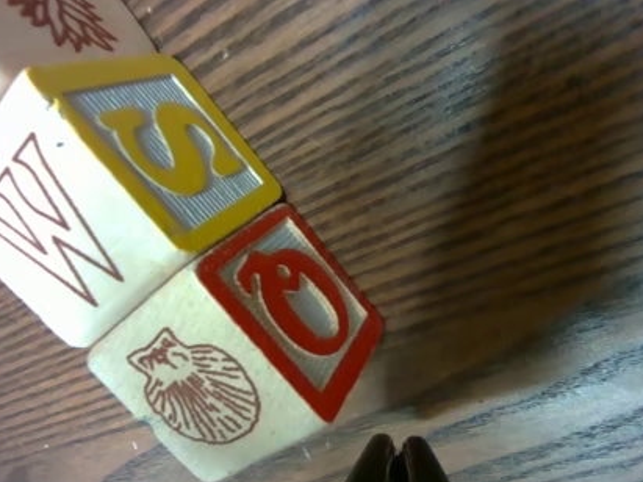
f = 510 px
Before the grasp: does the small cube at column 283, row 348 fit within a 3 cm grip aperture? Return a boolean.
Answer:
False
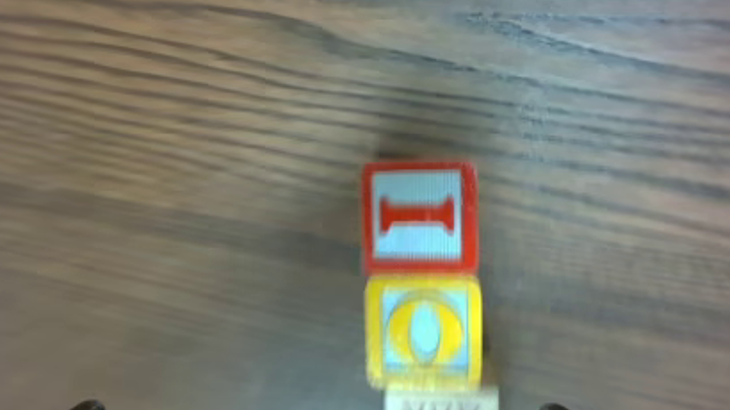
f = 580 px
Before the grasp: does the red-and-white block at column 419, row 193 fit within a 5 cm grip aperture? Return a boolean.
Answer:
True
